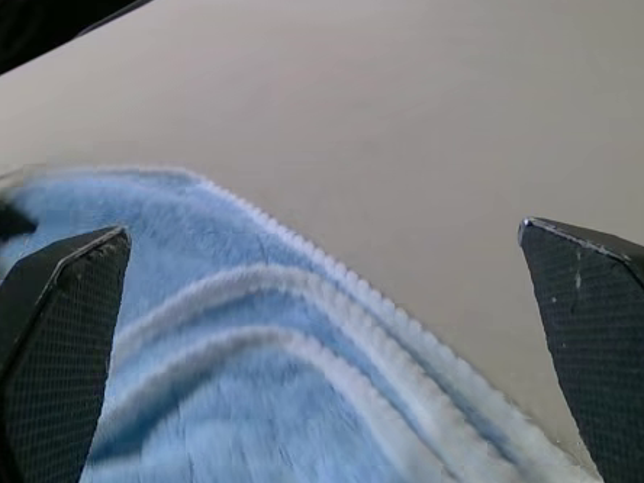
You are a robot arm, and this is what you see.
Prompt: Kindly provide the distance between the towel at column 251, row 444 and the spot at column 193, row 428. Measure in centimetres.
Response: About 1.9 centimetres.

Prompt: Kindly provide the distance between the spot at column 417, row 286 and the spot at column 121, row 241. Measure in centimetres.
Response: About 11.8 centimetres.

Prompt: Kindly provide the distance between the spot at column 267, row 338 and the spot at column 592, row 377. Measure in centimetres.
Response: About 11.0 centimetres.

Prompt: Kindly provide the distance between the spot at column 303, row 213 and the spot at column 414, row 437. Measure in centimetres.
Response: About 12.0 centimetres.

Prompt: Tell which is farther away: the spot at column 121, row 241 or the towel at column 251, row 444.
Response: The towel at column 251, row 444 is further.

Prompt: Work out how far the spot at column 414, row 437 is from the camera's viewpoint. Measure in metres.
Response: 0.145 metres or so.

